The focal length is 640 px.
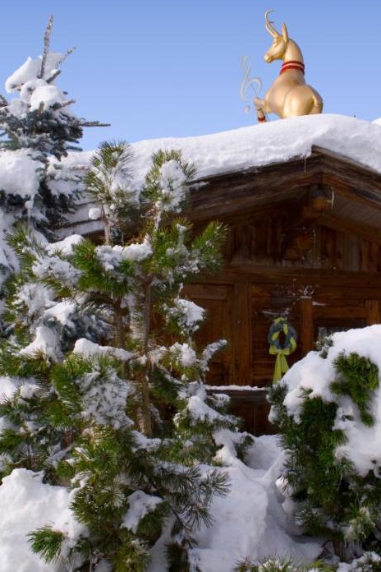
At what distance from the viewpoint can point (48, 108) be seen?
4968 mm

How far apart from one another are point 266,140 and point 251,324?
2.28 m

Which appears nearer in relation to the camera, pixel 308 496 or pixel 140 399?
pixel 140 399

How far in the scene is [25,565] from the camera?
2773 mm

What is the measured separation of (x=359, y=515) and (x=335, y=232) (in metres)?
4.52

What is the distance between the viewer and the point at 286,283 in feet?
23.8

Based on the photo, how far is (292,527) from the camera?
12.2 ft

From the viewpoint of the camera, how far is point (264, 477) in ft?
12.7

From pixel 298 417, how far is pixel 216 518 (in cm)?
71

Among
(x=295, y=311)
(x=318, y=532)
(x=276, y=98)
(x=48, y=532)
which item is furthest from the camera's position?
(x=276, y=98)

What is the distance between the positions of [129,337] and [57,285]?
1.41ft

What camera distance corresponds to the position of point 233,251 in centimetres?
709

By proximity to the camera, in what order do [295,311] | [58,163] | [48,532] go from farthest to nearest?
[295,311], [58,163], [48,532]

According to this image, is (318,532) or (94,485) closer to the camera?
(94,485)

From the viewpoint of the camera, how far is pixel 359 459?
3.32 m

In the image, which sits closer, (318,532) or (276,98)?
(318,532)

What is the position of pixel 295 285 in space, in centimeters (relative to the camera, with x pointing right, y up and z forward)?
(120, 1, 726)

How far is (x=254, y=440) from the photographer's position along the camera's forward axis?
15.6 ft

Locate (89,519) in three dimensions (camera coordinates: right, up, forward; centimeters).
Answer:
(-40, -95, 271)

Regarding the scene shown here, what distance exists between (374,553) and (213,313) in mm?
3923

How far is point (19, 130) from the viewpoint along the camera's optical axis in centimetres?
502

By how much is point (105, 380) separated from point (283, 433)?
1.37 metres

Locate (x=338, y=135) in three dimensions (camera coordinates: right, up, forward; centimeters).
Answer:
(137, 139, 573)
